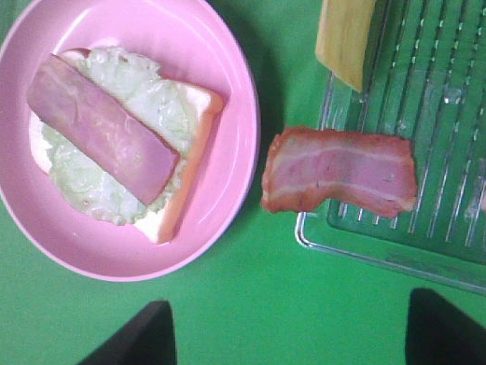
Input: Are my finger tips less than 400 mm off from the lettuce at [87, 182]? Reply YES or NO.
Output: YES
